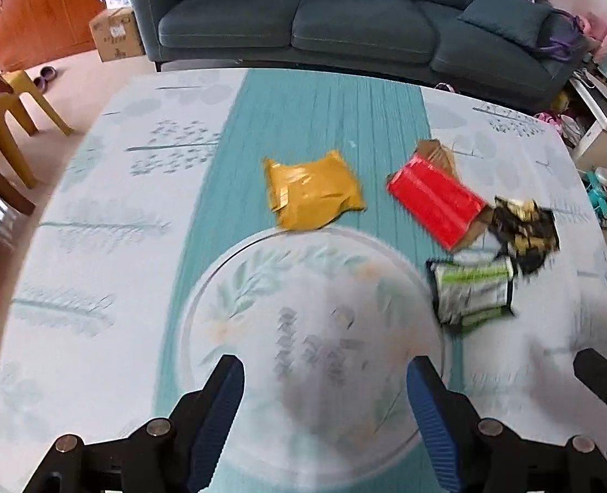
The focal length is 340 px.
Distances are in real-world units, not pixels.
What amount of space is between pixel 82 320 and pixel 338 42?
1.496 metres

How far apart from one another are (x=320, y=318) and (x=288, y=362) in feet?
0.150

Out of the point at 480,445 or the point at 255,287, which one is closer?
the point at 480,445

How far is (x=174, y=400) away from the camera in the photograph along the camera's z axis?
0.238m

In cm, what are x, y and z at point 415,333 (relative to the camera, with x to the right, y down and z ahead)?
(9.7, 7.5, 27.3)

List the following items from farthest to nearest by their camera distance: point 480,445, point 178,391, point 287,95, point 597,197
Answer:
point 597,197 > point 287,95 > point 178,391 > point 480,445

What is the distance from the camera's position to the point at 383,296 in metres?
0.289

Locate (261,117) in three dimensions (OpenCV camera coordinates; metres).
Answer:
(-0.055, -0.163, 0.402)

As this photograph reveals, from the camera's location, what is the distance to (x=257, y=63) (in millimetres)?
1482

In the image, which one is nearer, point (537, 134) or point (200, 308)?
point (200, 308)

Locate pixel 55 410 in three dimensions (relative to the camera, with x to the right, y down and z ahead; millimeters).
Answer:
(-236, 144, 221)

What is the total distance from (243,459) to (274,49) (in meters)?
1.611

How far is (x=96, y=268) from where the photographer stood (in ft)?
0.960

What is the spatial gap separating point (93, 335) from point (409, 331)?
11.38 inches

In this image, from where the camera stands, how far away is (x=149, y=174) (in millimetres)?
352

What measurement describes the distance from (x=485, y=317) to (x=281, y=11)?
1.689 m

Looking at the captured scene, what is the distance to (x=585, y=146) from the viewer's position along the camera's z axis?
1297 mm

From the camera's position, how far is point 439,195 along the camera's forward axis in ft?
0.966

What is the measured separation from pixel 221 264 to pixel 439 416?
25.0cm

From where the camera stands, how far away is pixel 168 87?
17.19 inches

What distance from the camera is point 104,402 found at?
23.1 centimetres

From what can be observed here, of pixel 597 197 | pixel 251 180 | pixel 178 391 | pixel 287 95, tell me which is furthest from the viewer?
pixel 597 197

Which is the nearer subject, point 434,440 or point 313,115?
point 434,440
